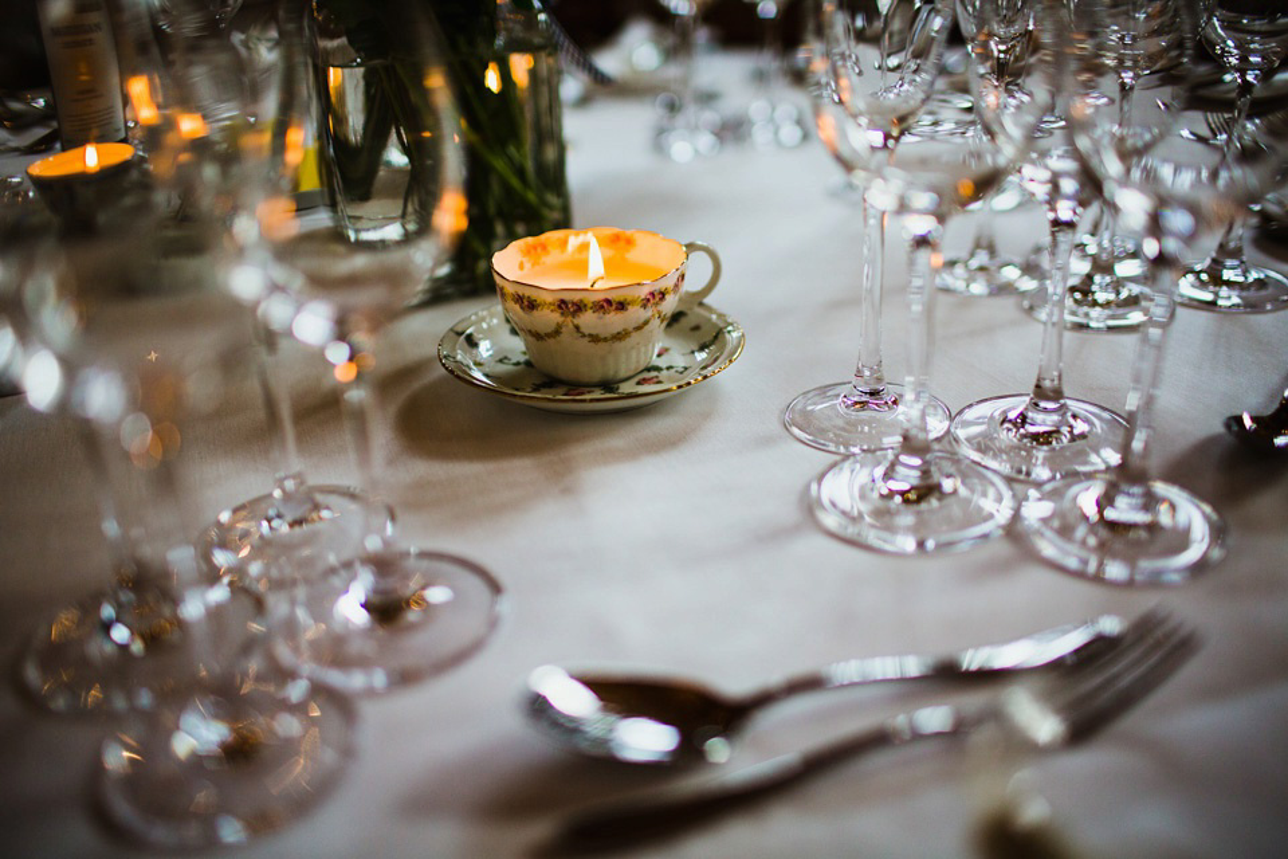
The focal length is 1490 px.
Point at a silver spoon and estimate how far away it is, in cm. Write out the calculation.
Position in the image: (719, 716)
Opposite edges: (542, 728), (1118, 635)
Size in pixels = sqrt((1118 - 542)^2 + (728 - 635)^2) = 583 px
Real size ≈ 17.7 cm
Distance from the camera = focal length * real size / size in pixels = 1490 * 17.7 / 583 = 45.2 cm
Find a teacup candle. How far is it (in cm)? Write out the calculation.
Position in the image: (595, 297)
Opposite edges: (506, 310), (718, 278)
Size in pixels = sqrt((718 - 506)^2 + (310 - 278)^2) = 214 px
Real size ≈ 8.9 cm
Distance from the camera = focal length * real size / size in pixels = 1490 * 8.9 / 214 = 62.0 cm
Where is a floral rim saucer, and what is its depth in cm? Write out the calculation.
Position in the image: (527, 385)
Opposite edges: (444, 367), (737, 359)
Size in pixels = sqrt((737 - 444)^2 + (367 - 359)^2) = 293 px
Real size ≈ 12.6 cm
Distance from the camera = focal length * real size / size in pixels = 1490 * 12.6 / 293 = 64.1 cm
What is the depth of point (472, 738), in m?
0.453
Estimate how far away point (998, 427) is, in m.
0.600
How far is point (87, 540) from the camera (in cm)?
54.5
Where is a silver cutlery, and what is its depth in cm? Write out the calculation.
Position in the image: (1012, 709)
Opposite edges: (561, 843), (1194, 650)
Size in pixels = sqrt((1194 - 561)^2 + (843 - 650)^2) = 662 px
Real size ≈ 19.8 cm
Distance from the camera = focal length * real size / size in pixels = 1490 * 19.8 / 662 = 44.6 cm
